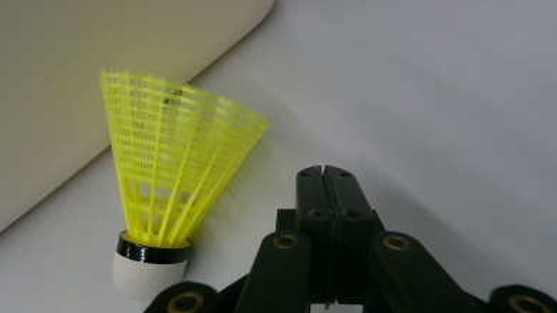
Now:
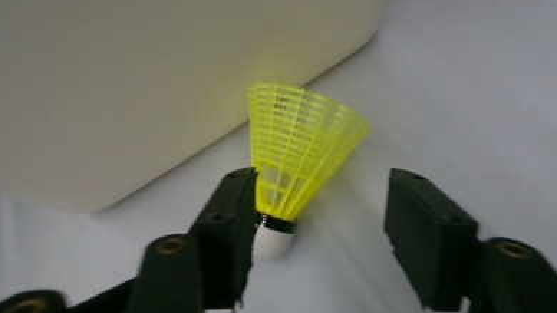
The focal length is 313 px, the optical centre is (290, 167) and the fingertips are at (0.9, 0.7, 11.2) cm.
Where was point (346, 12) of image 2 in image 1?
out of view
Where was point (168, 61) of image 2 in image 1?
out of view
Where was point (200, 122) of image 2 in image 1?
[55, 140]
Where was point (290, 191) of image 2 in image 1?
[170, 212]
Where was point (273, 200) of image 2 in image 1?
[150, 225]
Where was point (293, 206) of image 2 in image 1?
[178, 228]
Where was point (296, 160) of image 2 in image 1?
[171, 172]
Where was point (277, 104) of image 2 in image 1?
[134, 101]
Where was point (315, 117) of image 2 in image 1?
[186, 116]
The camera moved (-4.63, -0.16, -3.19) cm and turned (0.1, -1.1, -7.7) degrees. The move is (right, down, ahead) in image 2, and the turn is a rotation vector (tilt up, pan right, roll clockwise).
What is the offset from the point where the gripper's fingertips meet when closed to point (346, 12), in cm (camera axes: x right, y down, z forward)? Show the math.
Match in image 1: out of view, so can't triangulate
Depth ≈ 16.5 cm
Right of the camera = (x − centre x) × depth ÷ focal length = (346 − 290) × 16.5 ÷ 313 = 3.0 cm
Down from the camera = (y − centre y) × depth ÷ focal length = (12 − 167) × 16.5 ÷ 313 = -8.2 cm
From the fingertips = (right, down, depth) − fingertips = (3.0, -8.2, 16.5) − (0.9, 0.7, 11.2) = (2.1, -8.9, 5.3) cm
If I closed now, would that point be between the fingertips? no
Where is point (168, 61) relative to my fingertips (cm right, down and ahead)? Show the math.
Match in image 1: out of view, so can't triangulate
Depth ≈ 13.1 cm
Right of the camera = (x − centre x) × depth ÷ focal length = (168 − 290) × 13.1 ÷ 313 = -5.1 cm
Down from the camera = (y − centre y) × depth ÷ focal length = (61 − 167) × 13.1 ÷ 313 = -4.4 cm
From the fingertips = (right, down, depth) − fingertips = (-5.1, -4.4, 13.1) − (0.9, 0.7, 11.2) = (-6.0, -5.1, 1.9) cm
If I closed now, would that point be between the fingertips? no
